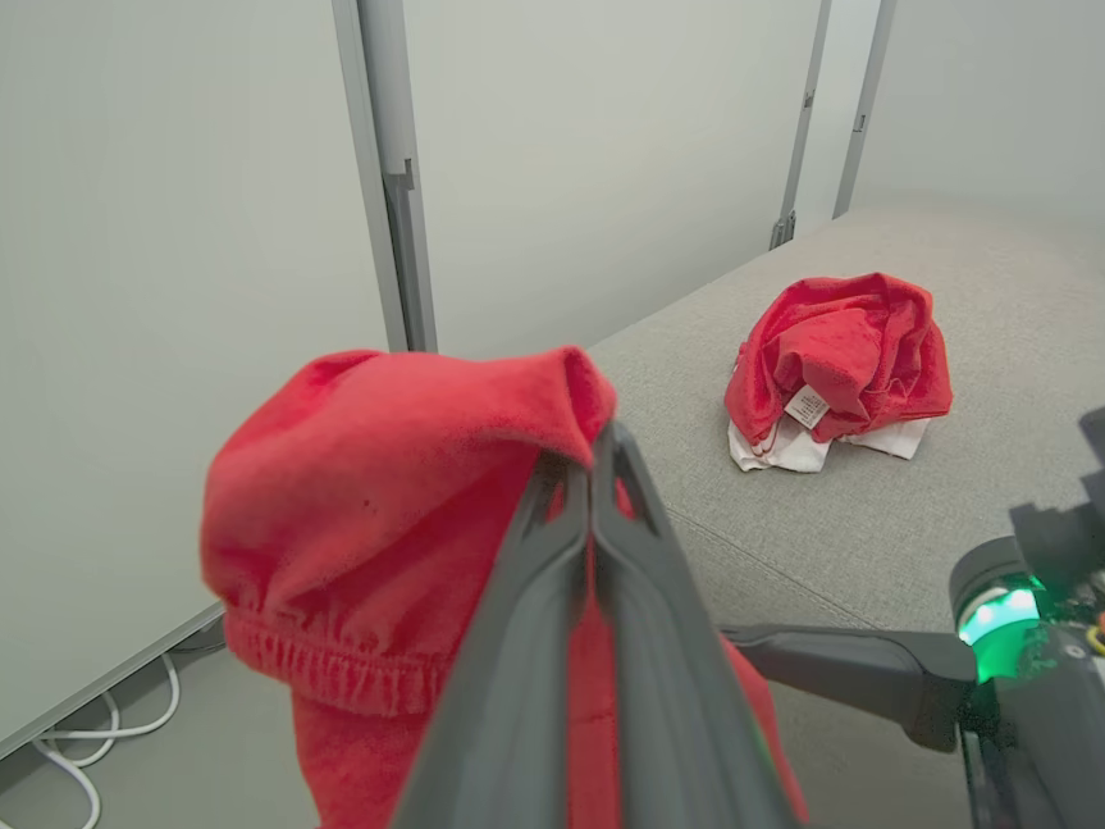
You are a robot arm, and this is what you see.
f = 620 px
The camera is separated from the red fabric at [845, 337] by 43.4 centimeters.
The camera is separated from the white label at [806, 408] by 46.4 centimeters.
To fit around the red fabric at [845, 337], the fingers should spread 15.6 centimeters.
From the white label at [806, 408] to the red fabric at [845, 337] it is 6.1 centimeters.
